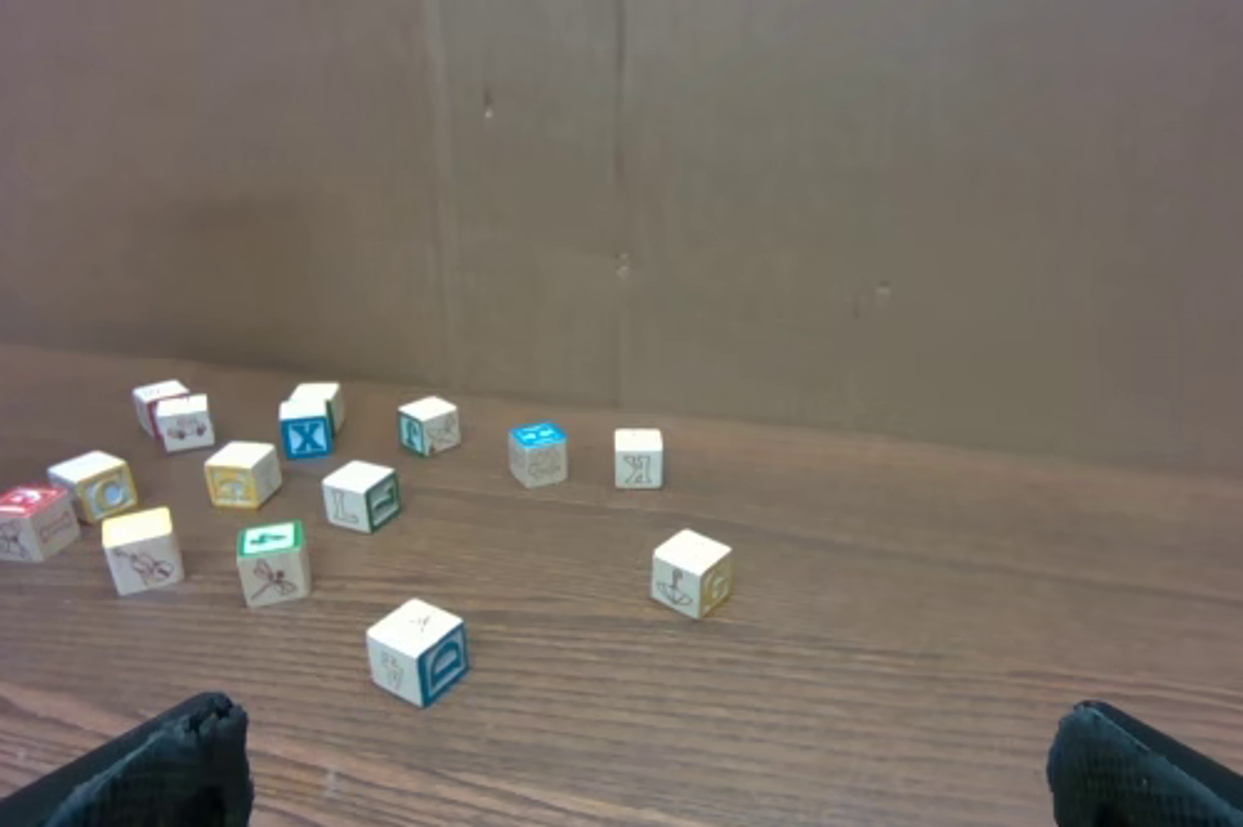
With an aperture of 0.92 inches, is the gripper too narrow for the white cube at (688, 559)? yes
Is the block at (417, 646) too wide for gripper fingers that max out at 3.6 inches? no
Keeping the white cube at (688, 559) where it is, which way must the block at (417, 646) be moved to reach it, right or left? right
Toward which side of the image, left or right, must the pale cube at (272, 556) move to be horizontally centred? right
